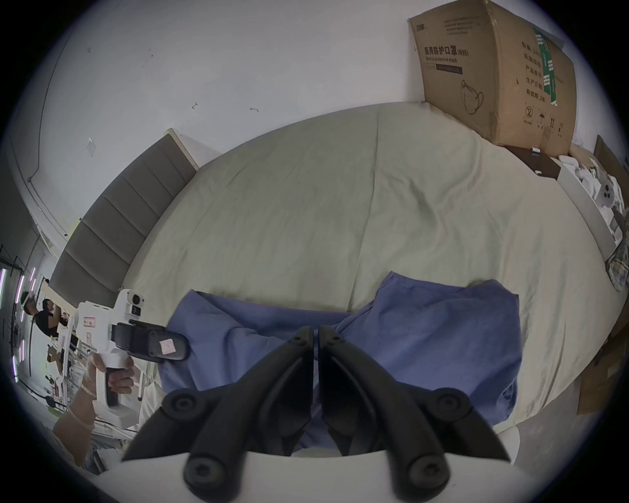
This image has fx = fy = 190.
Between pixel (266,100) and pixel (337,169), the greater distance from the camera belongs to pixel (266,100).
Pixel (184,223) and pixel (335,266) differ in depth, and the closer of them is pixel (335,266).
The photo places pixel (477,262) at a depth of 186 mm.
Between pixel (208,252) and pixel (349,283), the object deeper in the scene is pixel (208,252).
The real-world distance between pixel (349,283) and pixel (477,262) is approximately 181 mm.
Pixel (208,252) and pixel (337,169) are 354 mm apart.
